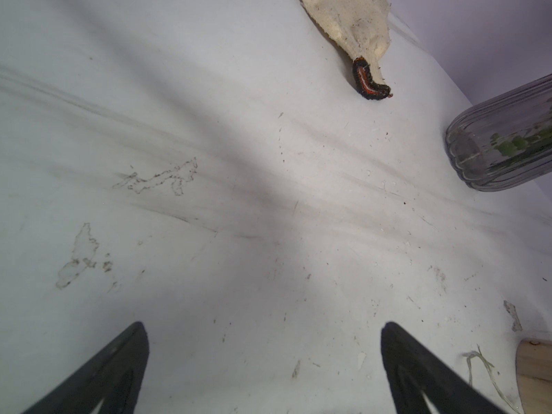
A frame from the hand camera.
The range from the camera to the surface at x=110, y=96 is 13.1 cm.
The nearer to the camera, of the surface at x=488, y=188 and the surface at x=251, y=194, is the surface at x=251, y=194.
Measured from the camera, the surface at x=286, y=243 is 15.7 cm away.
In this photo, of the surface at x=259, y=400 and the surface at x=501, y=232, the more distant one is the surface at x=501, y=232.
